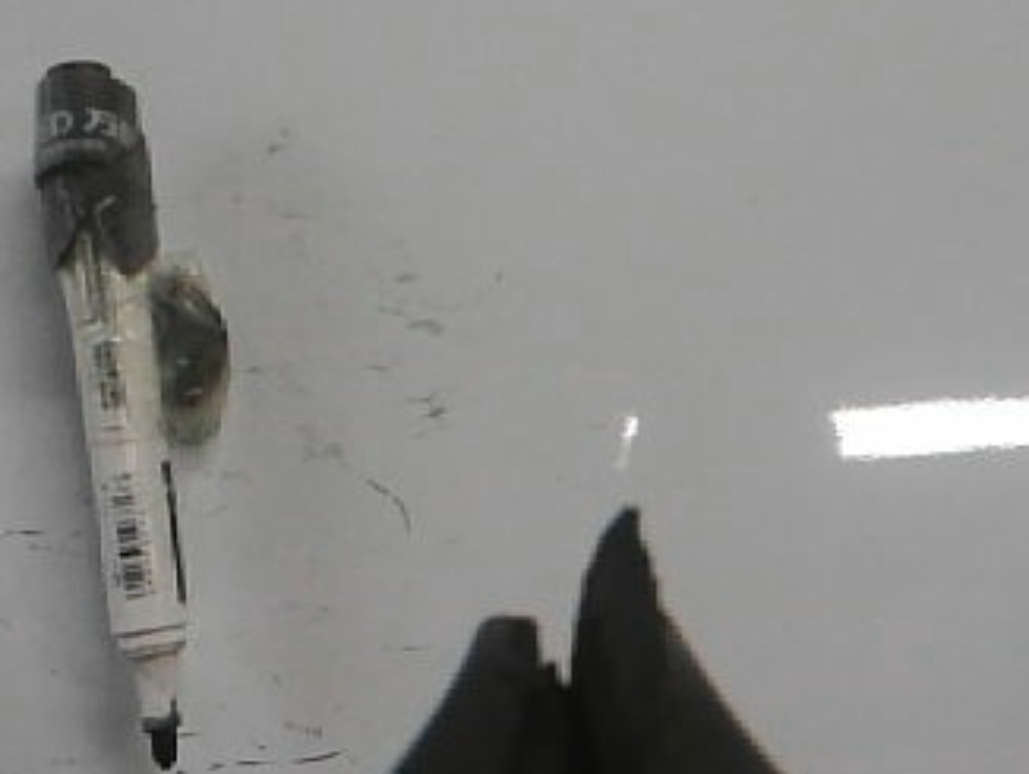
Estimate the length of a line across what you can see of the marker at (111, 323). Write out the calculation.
Actual size ≈ 13.7 cm
Endpoints: (79, 65), (167, 767)
Size in the image = √((167 − 79)² + (767 − 65)²) = 707 px
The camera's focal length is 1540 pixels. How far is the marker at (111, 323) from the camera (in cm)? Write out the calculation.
Distance = focal length × actual size / size in the image = 1540 × 13.7 / 707 = 29.8 cm
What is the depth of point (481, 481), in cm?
32.6
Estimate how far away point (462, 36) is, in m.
0.34
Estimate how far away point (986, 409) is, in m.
0.33
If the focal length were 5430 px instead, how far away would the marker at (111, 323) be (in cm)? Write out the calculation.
Distance = focal length × actual size / size in the image = 5430 × 13.7 / 707 = 105.2 cm
